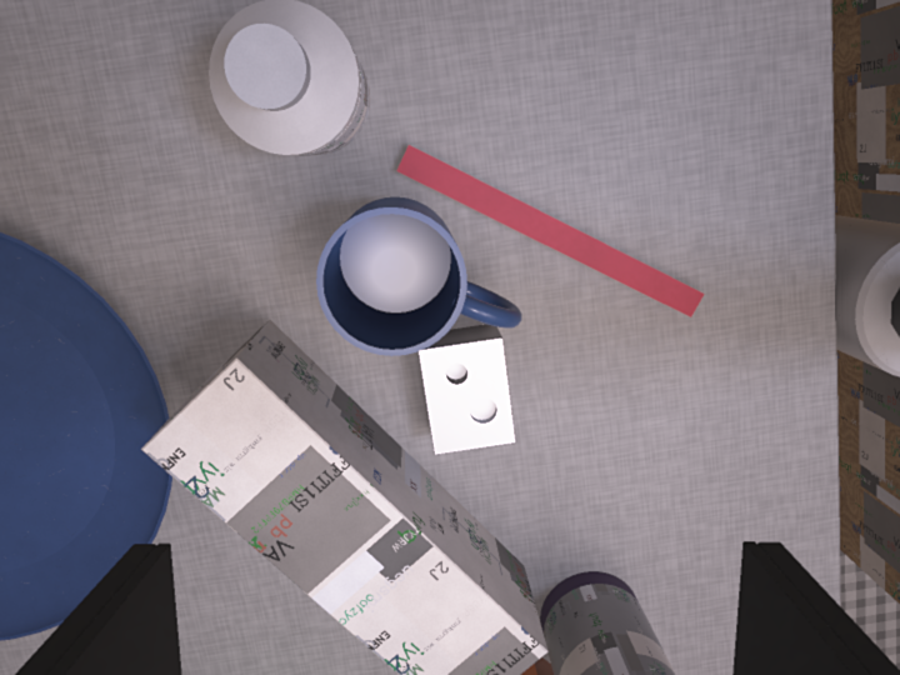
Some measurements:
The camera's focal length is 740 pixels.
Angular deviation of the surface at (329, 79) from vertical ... 34°
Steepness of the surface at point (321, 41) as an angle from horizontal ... 56°
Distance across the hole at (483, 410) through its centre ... 0.6in
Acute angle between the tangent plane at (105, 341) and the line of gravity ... 72°
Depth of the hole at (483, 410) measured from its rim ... 0.3in
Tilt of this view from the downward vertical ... 14°
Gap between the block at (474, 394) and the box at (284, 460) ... 0.8in
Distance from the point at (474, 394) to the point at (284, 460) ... 4.4in
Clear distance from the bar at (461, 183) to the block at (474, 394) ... 2.2in
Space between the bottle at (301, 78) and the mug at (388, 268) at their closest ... 1.3in
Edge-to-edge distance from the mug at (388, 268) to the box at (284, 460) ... 1.7in
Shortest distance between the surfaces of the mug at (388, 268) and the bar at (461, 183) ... 0.4in
